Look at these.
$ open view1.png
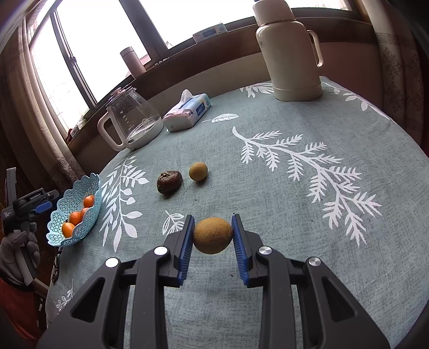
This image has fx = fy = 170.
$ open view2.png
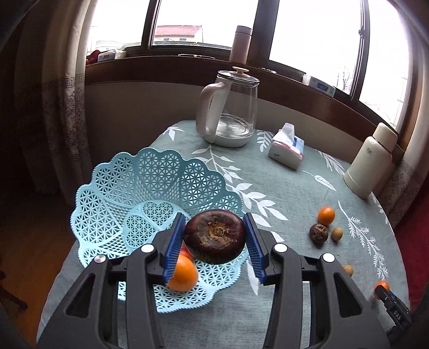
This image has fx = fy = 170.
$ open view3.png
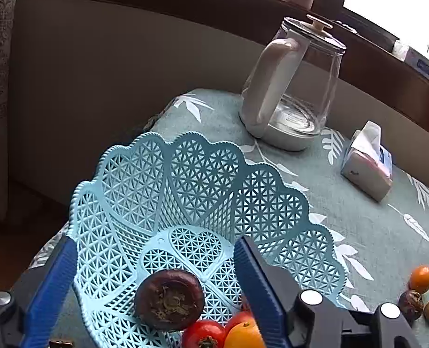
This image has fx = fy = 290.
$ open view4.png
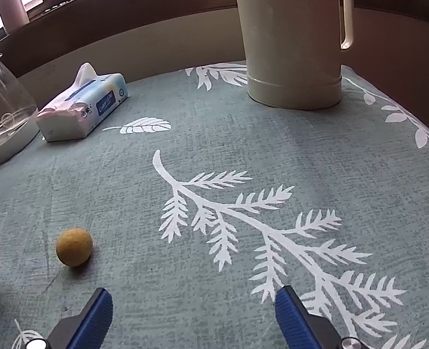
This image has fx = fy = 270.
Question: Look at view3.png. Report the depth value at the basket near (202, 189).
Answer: 260 millimetres

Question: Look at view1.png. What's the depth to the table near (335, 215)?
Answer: 118 millimetres

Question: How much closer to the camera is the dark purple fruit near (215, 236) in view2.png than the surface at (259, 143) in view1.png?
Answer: 139 millimetres

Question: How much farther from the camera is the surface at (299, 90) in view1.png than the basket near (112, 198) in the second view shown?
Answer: 81 millimetres

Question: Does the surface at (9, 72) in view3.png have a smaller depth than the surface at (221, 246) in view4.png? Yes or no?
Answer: no

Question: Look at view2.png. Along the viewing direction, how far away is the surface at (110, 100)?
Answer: 623 millimetres

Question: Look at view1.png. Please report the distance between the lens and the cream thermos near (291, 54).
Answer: 234 millimetres

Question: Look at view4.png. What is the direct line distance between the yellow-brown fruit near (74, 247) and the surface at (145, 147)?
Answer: 133 millimetres

